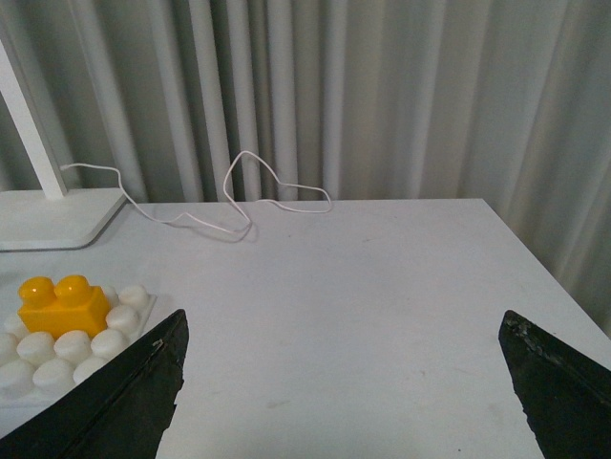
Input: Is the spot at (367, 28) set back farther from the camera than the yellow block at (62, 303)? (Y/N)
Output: Y
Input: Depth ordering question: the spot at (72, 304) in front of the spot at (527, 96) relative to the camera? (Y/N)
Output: Y
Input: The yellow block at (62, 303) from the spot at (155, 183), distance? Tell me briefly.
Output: About 36.9 cm, straight-line.
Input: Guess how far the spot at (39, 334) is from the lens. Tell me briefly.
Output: I'd say 33.0 cm.
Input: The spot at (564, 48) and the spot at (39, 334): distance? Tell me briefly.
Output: Looks like 70.3 cm.
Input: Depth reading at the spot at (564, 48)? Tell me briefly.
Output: The spot at (564, 48) sits about 51.4 cm away.
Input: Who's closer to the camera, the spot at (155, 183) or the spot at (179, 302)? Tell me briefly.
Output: The spot at (179, 302), it seems.
